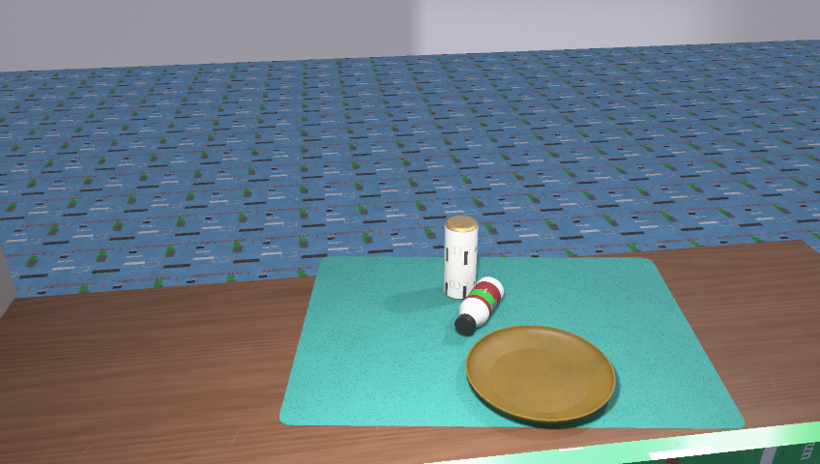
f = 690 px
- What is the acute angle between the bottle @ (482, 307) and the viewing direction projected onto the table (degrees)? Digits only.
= 27
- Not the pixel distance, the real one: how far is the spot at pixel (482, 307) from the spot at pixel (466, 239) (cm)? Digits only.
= 11.2
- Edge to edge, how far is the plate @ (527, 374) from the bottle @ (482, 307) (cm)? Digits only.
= 2.1
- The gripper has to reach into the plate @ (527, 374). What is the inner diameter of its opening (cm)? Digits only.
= 19.9
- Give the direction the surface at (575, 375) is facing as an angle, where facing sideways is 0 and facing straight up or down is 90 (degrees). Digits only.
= 90
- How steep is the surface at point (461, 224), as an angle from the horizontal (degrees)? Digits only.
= 2
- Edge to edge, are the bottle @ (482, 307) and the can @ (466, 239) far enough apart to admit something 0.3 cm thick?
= yes
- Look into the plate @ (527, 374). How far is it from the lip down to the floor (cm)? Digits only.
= 1.8
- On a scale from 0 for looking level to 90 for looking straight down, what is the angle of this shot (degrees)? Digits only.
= 28
